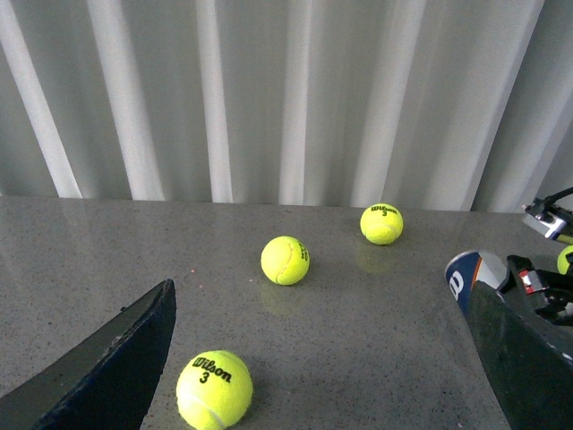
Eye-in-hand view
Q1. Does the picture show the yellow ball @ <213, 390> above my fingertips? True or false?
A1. False.

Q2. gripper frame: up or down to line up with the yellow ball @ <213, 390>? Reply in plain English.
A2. For pointing at the yellow ball @ <213, 390>, the required vertical shift in the gripper's own frame is down.

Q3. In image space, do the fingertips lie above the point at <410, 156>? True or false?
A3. False.

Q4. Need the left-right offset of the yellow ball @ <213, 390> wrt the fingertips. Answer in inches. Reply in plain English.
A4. Measured left/right from the fingertips, the yellow ball @ <213, 390> sits 2.8 in left.

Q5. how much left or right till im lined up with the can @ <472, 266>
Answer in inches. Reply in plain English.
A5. The off-center distance of the can @ <472, 266> from the gripper centerline is 8.7 in right.

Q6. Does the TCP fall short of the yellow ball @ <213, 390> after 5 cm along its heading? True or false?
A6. True

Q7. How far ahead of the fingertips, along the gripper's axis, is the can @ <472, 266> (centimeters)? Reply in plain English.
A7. The approach-axis offset between the TCP and the can @ <472, 266> is 27.3 cm.

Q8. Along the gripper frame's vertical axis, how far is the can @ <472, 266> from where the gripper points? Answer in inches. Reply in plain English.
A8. In the gripper's frame, the vertical correction needed to align with the can @ <472, 266> is 7.8 in down.

